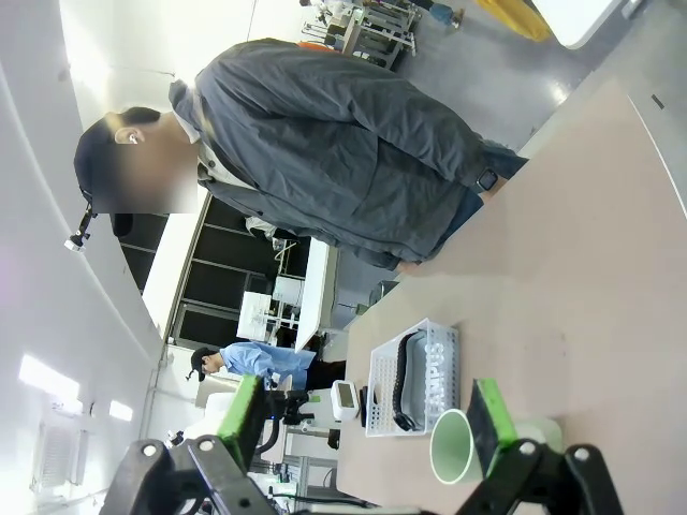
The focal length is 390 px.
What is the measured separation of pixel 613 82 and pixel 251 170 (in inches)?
26.41

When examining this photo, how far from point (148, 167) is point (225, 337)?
5.517 metres

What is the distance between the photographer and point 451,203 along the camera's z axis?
31.61 inches

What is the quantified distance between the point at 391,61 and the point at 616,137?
14.208 ft

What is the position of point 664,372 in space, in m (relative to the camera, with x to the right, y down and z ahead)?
(0.332, 0.111, 0.292)

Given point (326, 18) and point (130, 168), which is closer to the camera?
point (130, 168)

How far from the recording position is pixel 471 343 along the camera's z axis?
0.662 metres

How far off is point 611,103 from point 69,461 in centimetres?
388.4

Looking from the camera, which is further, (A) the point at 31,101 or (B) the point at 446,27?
(B) the point at 446,27

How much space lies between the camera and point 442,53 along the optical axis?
3.087 m

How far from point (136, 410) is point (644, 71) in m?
6.033

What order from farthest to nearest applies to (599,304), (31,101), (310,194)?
1. (31,101)
2. (310,194)
3. (599,304)

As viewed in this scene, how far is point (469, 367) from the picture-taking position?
0.652 m

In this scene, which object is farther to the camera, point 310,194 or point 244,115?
point 310,194

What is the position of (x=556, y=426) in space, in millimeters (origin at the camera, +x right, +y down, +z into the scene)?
(268, 204, 411)

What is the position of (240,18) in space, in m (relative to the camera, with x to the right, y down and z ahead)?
(-1.148, -2.749, 3.632)

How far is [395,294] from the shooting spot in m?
1.067

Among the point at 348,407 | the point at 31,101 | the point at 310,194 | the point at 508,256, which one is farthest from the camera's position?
the point at 31,101

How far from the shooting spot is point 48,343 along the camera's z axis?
2.183 meters

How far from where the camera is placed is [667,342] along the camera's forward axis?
29.9cm

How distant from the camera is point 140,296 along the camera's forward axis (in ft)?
14.295

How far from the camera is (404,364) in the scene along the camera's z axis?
0.707m

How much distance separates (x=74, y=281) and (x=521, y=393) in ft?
10.184
